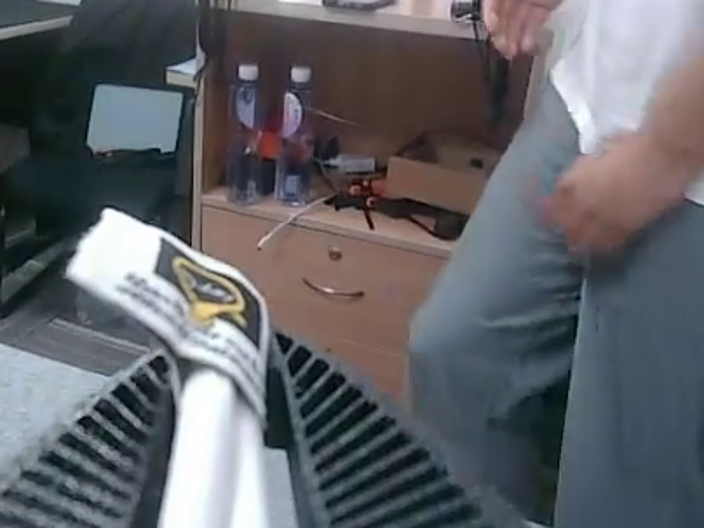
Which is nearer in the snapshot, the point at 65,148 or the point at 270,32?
the point at 270,32

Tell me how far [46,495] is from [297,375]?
0.141ft

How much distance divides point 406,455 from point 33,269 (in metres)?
1.963

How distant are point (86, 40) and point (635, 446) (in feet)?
4.667

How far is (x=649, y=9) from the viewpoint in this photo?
0.607m

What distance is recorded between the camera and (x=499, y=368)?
33.45 inches

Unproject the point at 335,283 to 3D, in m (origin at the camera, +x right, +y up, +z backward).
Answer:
(-0.026, -0.030, -1.234)

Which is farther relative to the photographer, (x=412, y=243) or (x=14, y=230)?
(x=14, y=230)

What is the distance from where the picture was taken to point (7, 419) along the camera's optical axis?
0.555 metres

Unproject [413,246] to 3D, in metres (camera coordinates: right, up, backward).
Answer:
(0.089, 0.026, -1.155)

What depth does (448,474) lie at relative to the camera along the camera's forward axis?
10.0cm

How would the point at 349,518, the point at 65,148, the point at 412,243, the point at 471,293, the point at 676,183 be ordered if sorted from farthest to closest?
the point at 65,148 > the point at 412,243 > the point at 471,293 > the point at 676,183 > the point at 349,518

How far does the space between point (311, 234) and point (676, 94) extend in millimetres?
704

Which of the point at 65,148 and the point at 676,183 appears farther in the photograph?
the point at 65,148

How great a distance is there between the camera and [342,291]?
123.4cm

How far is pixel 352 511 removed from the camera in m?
0.095

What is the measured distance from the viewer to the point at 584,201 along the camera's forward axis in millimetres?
632

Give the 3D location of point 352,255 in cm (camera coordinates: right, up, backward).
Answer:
(0.1, 1.3, -120.3)

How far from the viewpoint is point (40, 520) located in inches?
3.47

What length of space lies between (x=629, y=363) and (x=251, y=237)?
696 mm

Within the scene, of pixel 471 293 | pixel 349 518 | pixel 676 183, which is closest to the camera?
pixel 349 518

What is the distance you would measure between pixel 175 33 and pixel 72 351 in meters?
0.713

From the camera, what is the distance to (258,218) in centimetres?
124.1
